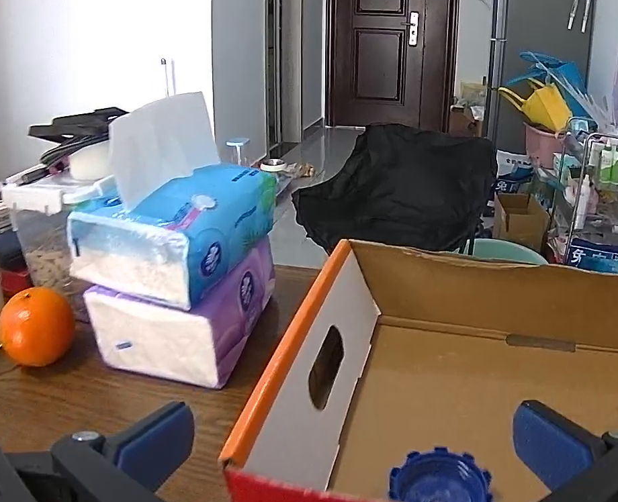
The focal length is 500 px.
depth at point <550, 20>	2263 millimeters.
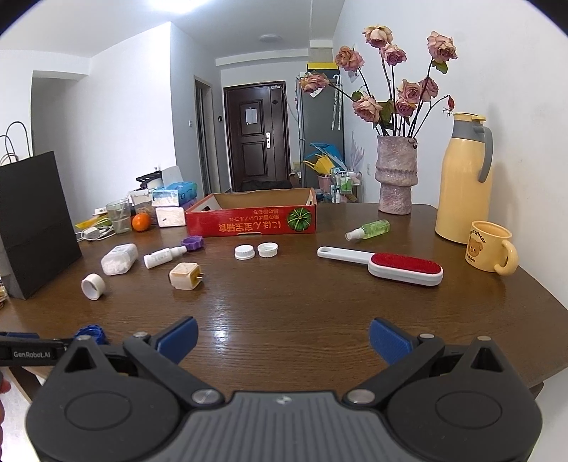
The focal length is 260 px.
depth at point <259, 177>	4817 millimeters.
